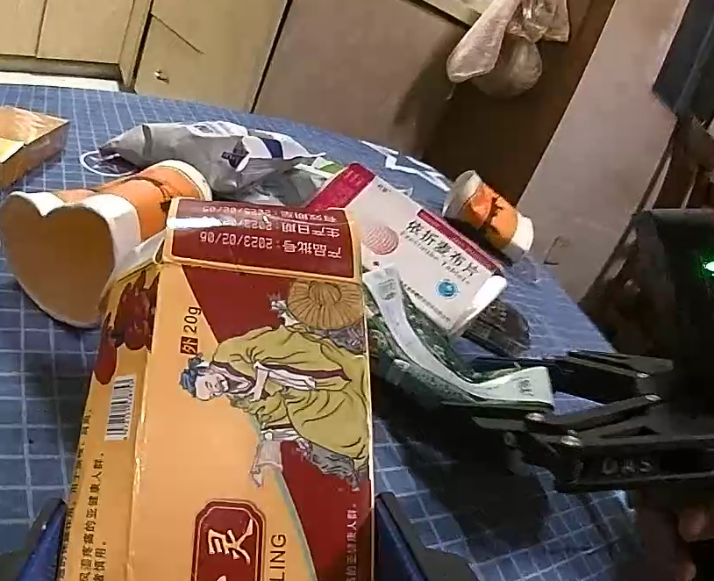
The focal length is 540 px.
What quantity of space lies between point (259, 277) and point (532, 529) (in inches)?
7.54

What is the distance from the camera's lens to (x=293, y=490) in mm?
106

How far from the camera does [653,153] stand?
1.481m

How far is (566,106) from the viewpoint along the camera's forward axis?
1.137 m

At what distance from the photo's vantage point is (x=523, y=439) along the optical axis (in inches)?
7.68

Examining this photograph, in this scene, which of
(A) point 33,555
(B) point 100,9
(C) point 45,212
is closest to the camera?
(A) point 33,555

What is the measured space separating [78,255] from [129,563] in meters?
0.139

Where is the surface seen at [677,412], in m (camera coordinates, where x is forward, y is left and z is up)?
(0.184, -0.131, -0.041)

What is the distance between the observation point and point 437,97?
1329 millimetres

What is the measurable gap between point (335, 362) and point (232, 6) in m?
1.334

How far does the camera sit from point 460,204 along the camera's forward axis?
50.3 cm

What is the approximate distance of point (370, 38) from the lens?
3.708ft

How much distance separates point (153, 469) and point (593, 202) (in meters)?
1.579

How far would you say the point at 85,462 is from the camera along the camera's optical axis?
0.318 ft

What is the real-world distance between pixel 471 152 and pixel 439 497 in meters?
1.205

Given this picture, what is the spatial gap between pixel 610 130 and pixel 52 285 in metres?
1.433

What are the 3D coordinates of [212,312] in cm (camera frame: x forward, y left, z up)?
(12.0, 3.3, -0.5)

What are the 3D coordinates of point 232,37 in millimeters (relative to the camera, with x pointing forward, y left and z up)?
(1188, 265, 624)

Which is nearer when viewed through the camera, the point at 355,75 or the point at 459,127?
the point at 355,75

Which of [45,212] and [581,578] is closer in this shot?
[45,212]

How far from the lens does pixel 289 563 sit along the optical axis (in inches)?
3.82

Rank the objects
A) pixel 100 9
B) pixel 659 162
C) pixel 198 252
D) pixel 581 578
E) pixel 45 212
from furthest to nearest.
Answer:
pixel 100 9, pixel 659 162, pixel 581 578, pixel 45 212, pixel 198 252

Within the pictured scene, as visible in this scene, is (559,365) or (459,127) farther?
(459,127)
